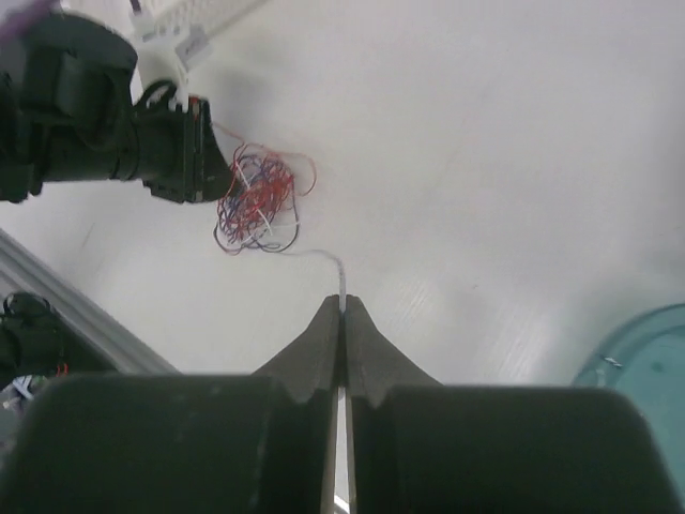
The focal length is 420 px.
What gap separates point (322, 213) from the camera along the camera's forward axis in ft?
1.575

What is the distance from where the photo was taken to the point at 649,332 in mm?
303

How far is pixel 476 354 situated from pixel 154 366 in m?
0.388

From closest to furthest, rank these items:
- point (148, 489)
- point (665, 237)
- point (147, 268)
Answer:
point (148, 489) → point (665, 237) → point (147, 268)

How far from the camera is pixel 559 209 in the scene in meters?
0.414

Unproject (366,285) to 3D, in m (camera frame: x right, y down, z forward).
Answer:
(0.024, 0.028, 0.456)

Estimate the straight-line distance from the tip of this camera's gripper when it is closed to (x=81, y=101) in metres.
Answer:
0.258

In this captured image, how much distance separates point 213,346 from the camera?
1.636 feet

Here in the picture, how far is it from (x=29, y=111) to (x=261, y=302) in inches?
11.19

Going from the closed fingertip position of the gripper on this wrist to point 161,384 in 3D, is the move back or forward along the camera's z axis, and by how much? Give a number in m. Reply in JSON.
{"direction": "back", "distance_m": 0.115}

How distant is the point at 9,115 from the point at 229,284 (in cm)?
27.6

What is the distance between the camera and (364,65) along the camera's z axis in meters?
0.488

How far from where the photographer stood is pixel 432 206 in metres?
0.447

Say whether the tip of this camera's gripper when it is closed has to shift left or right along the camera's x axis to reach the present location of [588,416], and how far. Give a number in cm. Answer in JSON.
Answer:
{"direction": "right", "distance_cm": 2.0}

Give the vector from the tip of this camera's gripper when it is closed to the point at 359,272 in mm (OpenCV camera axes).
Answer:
(17, -4, 311)

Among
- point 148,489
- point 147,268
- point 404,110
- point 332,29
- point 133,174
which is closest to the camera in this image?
point 148,489

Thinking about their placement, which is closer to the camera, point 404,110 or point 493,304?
point 493,304

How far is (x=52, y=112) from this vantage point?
0.913 ft

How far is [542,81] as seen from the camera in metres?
0.432

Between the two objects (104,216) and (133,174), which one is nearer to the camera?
(133,174)

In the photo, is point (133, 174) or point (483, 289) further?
point (483, 289)

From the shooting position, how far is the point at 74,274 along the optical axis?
0.572 metres

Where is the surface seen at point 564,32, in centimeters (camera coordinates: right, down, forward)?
(23.0, -23.8, 43.2)

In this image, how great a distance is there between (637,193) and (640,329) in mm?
164

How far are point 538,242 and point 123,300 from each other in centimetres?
50.7

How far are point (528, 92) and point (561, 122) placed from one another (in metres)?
0.047

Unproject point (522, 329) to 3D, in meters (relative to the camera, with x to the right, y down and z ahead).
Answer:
(0.176, 0.069, 0.410)
